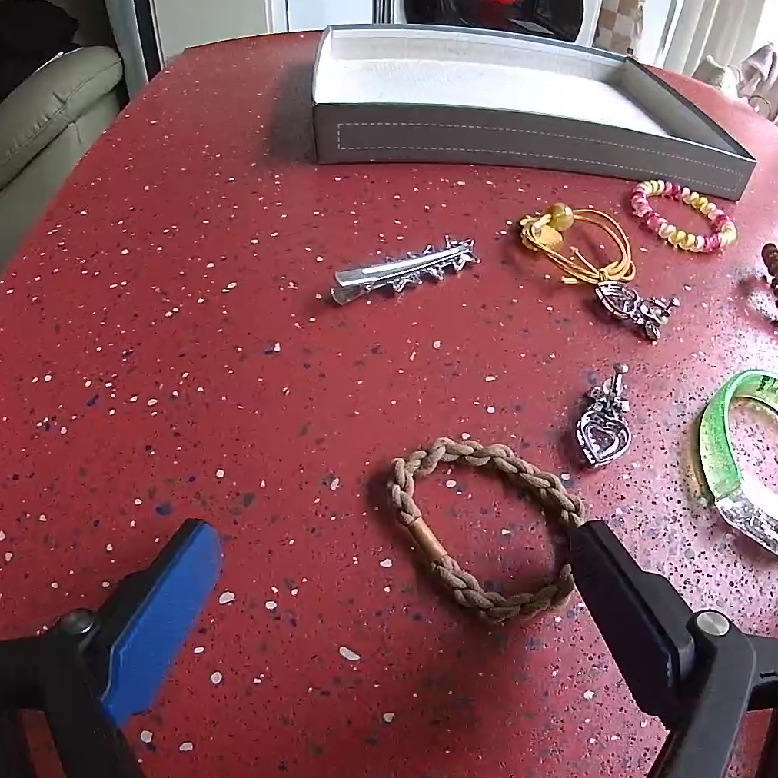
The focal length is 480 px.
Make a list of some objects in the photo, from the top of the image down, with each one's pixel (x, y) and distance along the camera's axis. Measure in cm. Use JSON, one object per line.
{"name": "gray rectangular box", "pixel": [381, 93], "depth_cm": 29.0}
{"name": "pink yellow beaded bracelet", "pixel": [726, 234], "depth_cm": 20.6}
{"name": "silver hair clip", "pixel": [350, 284], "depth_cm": 16.5}
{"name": "silver hair clip", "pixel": [623, 303], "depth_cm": 17.6}
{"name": "silver heart pendant", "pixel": [603, 435], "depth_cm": 14.3}
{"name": "brown braided bracelet", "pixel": [493, 607], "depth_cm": 11.1}

